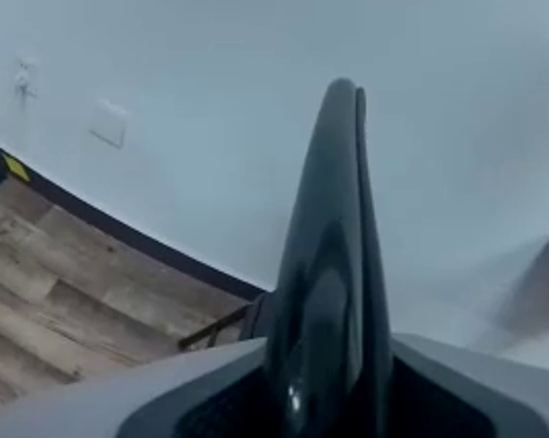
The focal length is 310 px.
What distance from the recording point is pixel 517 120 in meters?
0.484

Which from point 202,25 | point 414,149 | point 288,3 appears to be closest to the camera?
point 288,3

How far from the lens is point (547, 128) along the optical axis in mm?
476

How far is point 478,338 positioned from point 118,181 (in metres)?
1.275

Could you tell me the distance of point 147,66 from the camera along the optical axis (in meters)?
0.579

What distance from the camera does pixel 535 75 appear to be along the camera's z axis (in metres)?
0.420

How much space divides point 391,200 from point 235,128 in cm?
37.7

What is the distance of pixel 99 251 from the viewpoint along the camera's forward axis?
87.4 centimetres

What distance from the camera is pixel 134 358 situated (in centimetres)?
73.2

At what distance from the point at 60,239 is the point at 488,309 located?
1317 mm

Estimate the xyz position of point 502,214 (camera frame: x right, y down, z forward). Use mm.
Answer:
(549, 2, 629)

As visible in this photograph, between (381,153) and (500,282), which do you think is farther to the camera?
(500,282)

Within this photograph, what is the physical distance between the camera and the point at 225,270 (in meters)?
0.917

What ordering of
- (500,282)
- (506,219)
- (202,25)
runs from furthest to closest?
(500,282)
(506,219)
(202,25)

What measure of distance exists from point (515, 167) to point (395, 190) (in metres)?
0.279

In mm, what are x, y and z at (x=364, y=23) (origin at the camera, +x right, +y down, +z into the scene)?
(145, -333, 449)

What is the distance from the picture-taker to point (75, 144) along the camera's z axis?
2.427ft

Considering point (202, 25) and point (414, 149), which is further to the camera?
point (414, 149)

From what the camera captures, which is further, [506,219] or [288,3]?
[506,219]

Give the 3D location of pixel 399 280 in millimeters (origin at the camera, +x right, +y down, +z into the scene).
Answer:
(348, 181, 826)

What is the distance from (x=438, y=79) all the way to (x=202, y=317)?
84.1 cm

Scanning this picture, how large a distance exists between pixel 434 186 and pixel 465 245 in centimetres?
22.1

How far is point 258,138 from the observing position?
63.2cm
